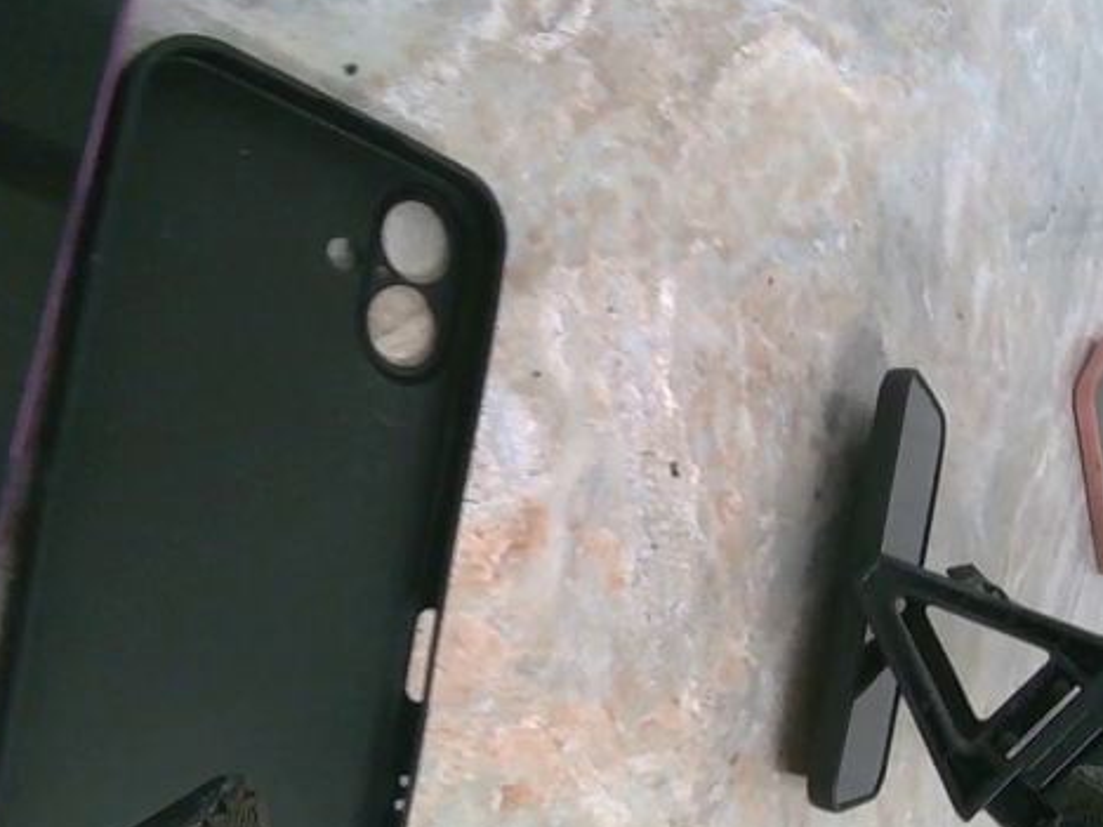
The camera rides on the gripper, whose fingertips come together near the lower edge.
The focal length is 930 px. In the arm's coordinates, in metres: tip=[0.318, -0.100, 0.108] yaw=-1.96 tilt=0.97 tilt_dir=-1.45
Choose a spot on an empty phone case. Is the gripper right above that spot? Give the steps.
Empty phone case: at (227, 526)
Spot straight below the gripper: (211, 681)
Error right in the image: about 0.004 m
Error up in the image: about 0.027 m
Image right, in the arm's axes = (cos(yaw), sin(yaw)) = (cos(-1.96), sin(-1.96)) = (-0.379, -0.925)
Image up, in the arm's axes = (-sin(yaw), cos(yaw)) = (0.925, -0.379)
Move = error right * image right + error up * image up = 0.004 * (-0.379, -0.925) + 0.027 * (0.925, -0.379) = (0.023, -0.014) m
New position = tip + move = (0.318, -0.100) + (0.023, -0.014) = (0.341, -0.114) m
Length of the move = sqrt(0.023^2 + (-0.014)^2) = 0.027 m
Lined up (within 0.02 m)? 0.027 >= 0.02, so no
